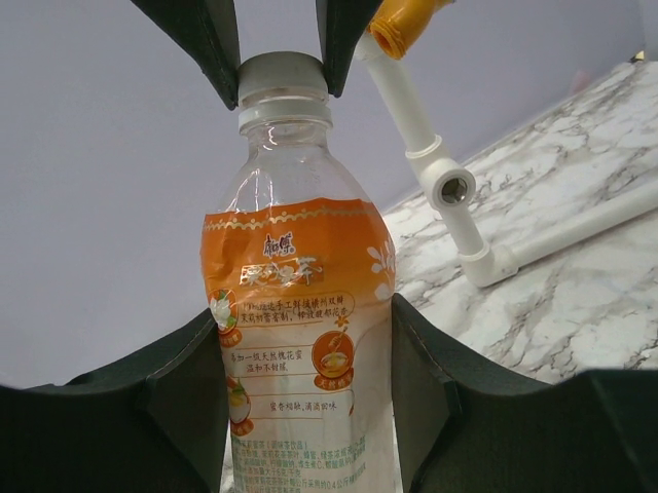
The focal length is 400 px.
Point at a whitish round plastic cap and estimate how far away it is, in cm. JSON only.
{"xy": [282, 86], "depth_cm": 11.5}
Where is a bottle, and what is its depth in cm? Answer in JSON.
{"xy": [298, 256], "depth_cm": 10.5}
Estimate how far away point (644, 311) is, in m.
0.327
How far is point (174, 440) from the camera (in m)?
0.082
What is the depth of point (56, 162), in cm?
53.5
